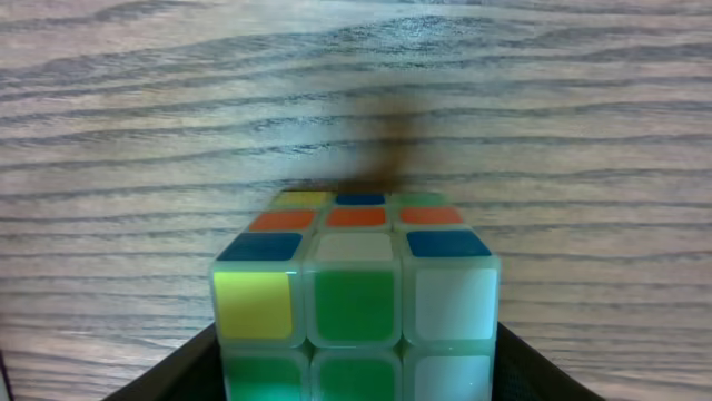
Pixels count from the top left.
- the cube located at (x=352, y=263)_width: 1.8 centimeters
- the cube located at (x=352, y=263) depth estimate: 6.9 centimeters
